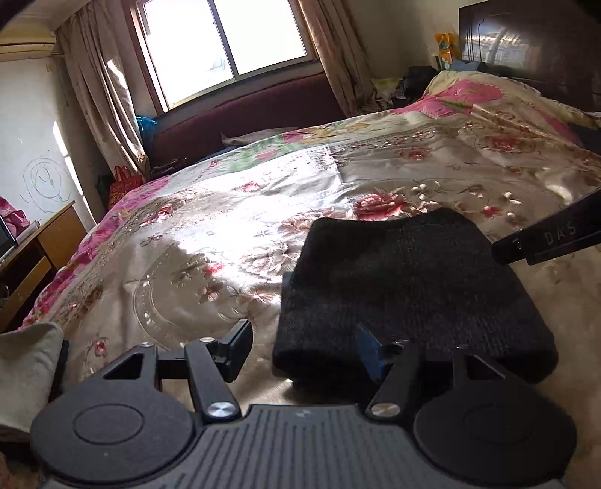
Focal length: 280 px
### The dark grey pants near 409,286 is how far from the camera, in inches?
Around 8.8 inches.

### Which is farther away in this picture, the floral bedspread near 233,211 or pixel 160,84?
Pixel 160,84.

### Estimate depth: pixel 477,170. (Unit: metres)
Around 0.473 metres.

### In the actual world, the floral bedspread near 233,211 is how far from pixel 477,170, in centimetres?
Around 52.0 centimetres.

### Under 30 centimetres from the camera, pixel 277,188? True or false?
False.

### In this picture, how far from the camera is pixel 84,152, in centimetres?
Around 175.7 centimetres.

